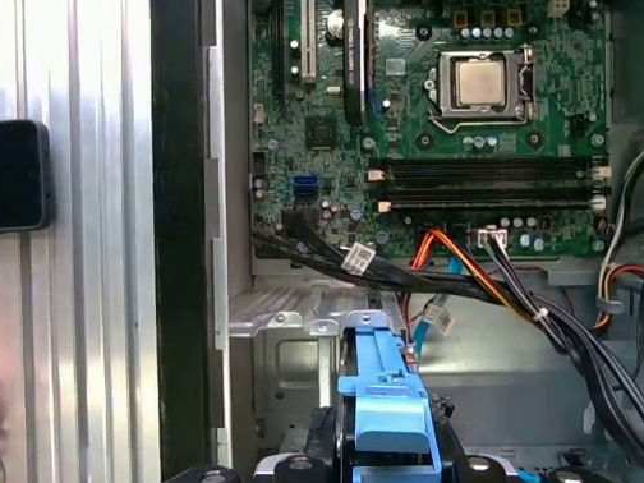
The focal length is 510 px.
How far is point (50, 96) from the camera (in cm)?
36.8
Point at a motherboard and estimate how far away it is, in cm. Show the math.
Pixel: (431, 90)
Edges: (252, 87), (607, 87)
Size in the image = 607 - 252 = 355 px
Physical size ≈ 24.4 cm
Depth = focal length × physical size / size in the image = 510 × 24.4 / 355 = 35.1 cm
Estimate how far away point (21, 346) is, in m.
0.373
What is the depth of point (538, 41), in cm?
34.4
